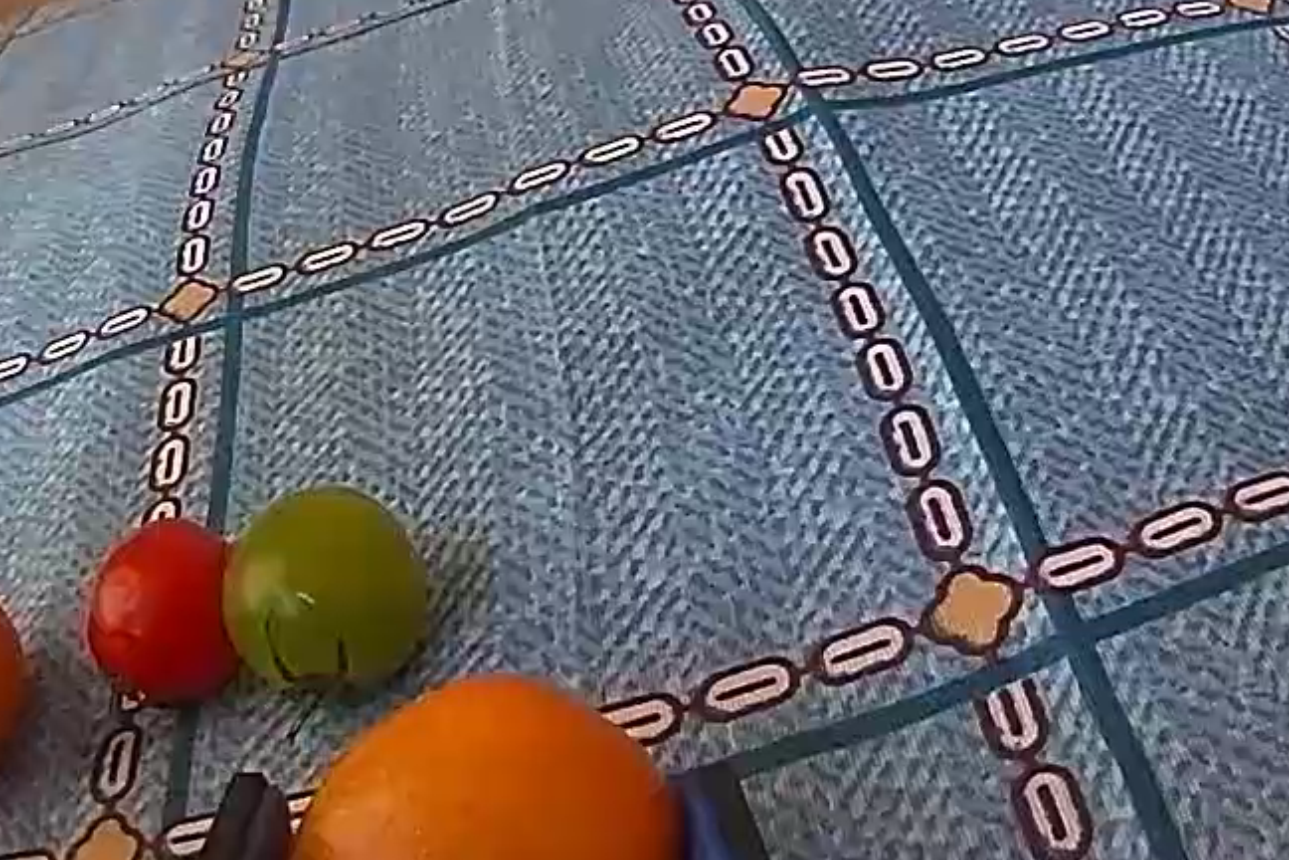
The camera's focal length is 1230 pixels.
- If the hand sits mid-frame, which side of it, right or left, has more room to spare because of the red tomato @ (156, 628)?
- right
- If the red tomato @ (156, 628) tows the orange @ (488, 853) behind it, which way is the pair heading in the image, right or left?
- left
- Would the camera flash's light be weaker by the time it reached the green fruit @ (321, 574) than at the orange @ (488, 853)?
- yes
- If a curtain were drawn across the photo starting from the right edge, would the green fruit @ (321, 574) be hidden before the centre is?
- no
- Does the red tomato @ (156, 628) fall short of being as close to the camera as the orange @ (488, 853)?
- yes
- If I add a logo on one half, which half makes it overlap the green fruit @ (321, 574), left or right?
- left
